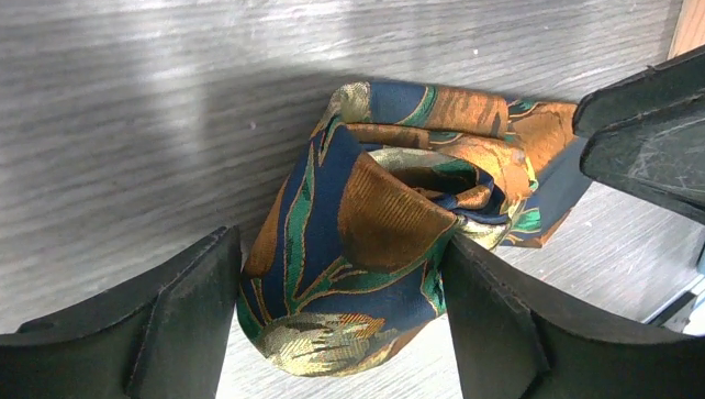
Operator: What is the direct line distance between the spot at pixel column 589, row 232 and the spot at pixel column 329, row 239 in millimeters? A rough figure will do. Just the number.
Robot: 252
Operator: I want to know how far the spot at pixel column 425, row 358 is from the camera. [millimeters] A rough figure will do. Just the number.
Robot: 259
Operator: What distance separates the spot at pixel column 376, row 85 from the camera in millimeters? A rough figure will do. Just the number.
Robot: 161
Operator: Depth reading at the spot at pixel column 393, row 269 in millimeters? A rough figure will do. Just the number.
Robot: 128
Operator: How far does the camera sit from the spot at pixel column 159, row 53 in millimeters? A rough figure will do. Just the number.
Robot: 118
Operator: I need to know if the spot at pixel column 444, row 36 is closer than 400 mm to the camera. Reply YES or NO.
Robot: YES
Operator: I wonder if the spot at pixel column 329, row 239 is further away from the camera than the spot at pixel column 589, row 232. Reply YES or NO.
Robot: NO
